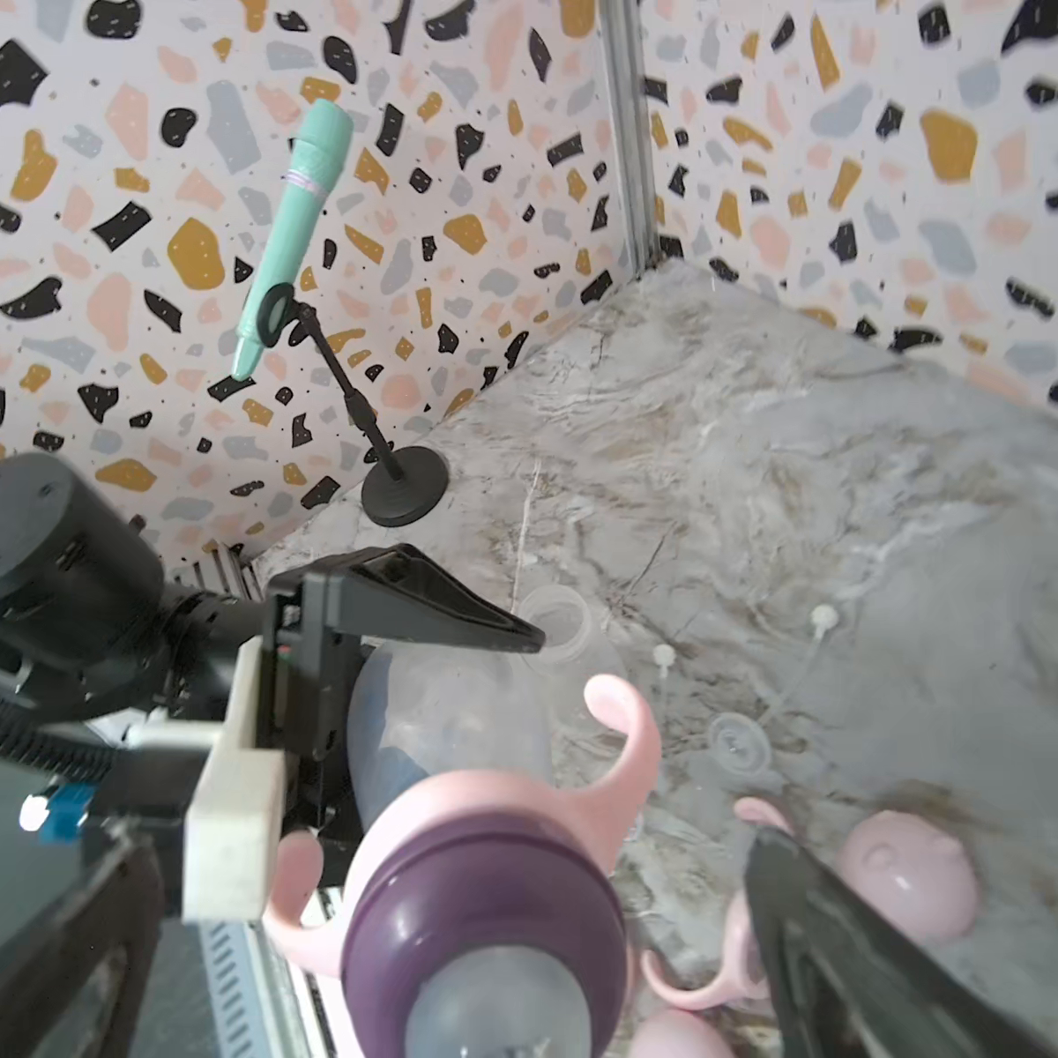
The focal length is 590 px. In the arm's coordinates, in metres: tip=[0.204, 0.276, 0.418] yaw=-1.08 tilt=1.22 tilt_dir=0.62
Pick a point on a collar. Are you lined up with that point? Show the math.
Collar: at (480, 916)
Where the gripper would land if lowered vertically: (510, 908)
Offset right in the picture ≈ -0.006 m
Offset up in the picture ≈ -0.001 m
Picture right, in the arm's axes = (cos(yaw), sin(yaw)) = (cos(-1.08), sin(-1.08)) = (0.471, -0.882)
Picture up, in the arm's axes = (-sin(yaw), cos(yaw)) = (0.882, 0.471)
Move = offset right × picture right + offset up × picture up = -0.006 × (0.471, -0.882) + (-0.001) × (0.882, 0.471) = (-0.004, 0.005) m
Target = tip + move = (0.204, 0.276) + (-0.004, 0.005) = (0.200, 0.281) m
Distance to move = √((-0.004)² + 0.005²) = 0.006 m
Lined up (within 0.02 m)? 0.006 < 0.02, so yes
